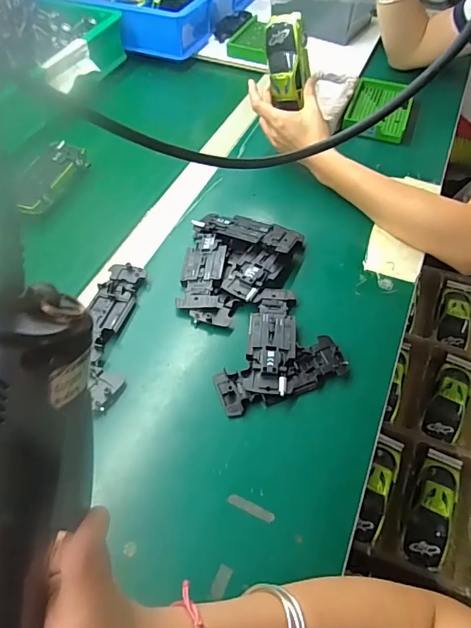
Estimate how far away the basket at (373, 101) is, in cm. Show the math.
Opposite edges: (349, 103), (409, 119)
Real size ≈ 10.0 cm
Size in the image = √((409 - 349)² + (119 - 103)²) = 62 px
Focal length ≈ 440 px
Distance = focal length · real size / size in the image = 440 · 10.0 / 62 = 71.0 cm
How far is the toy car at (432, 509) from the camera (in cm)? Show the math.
Opposite edges: (443, 453), (419, 566)
Real size ≈ 13.5 cm
Size in the image = √((443 - 419)² + (566 - 453)²) = 116 px
Distance = focal length · real size / size in the image = 440 · 13.5 / 116 = 51.2 cm
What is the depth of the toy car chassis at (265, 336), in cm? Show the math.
Opposite edges: (280, 289), (263, 395)
Real size ≈ 11.0 cm
Size in the image = √((280 - 263)² + (395 - 289)²) = 107 px
Distance = focal length · real size / size in the image = 440 · 11.0 / 107 = 45.2 cm
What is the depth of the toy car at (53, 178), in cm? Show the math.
Opposite edges: (81, 148), (21, 213)
Real size ≈ 11.5 cm
Size in the image = √((81 - 21)² + (213 - 148)²) = 88 px
Distance = focal length · real size / size in the image = 440 · 11.5 / 88 = 57.5 cm
